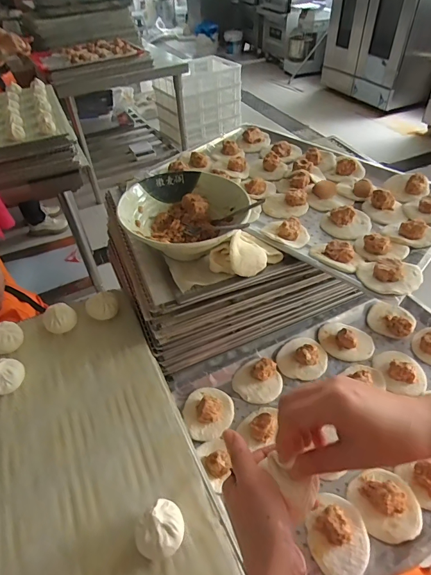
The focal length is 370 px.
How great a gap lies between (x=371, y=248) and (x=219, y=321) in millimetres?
288

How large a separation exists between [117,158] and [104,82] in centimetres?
46.9

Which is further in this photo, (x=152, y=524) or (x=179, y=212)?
(x=179, y=212)

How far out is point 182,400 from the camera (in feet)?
2.15

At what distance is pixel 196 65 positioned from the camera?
7.556 ft

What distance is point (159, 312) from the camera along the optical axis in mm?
580

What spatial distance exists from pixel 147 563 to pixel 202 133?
2.41 m

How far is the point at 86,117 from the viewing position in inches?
89.71

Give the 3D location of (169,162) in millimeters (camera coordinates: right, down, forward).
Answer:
(-99, -271, 797)

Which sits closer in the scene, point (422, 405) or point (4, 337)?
point (422, 405)

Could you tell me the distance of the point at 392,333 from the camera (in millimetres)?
745

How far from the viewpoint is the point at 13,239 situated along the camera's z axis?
6.300 ft

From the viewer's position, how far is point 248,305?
66.1cm

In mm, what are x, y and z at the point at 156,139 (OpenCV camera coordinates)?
(-393, -991, 2474)

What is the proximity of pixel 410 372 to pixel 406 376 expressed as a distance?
1.1 cm

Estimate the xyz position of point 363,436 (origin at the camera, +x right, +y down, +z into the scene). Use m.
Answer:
(0.112, 0.113, 0.279)

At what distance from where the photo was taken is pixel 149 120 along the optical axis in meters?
2.63

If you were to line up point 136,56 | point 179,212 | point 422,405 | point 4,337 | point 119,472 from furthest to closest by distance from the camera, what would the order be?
1. point 136,56
2. point 179,212
3. point 4,337
4. point 119,472
5. point 422,405

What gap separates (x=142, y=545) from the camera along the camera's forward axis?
15.93 inches

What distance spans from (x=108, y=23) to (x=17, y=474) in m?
2.00

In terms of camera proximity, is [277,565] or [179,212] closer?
[277,565]

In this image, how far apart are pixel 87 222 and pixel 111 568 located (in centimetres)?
170.3

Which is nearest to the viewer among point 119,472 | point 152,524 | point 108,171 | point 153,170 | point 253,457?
point 253,457
